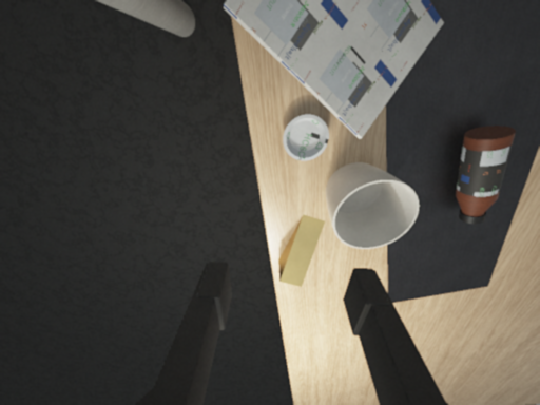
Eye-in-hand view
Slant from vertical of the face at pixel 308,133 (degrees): 90
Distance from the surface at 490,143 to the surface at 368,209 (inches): 6.3
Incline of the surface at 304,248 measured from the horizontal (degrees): 24
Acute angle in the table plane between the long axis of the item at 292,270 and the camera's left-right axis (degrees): 70
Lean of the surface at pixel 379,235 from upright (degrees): 4
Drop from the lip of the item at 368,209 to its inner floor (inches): 2.9
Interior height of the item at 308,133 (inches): 0.4
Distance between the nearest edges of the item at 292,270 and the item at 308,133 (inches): 4.0
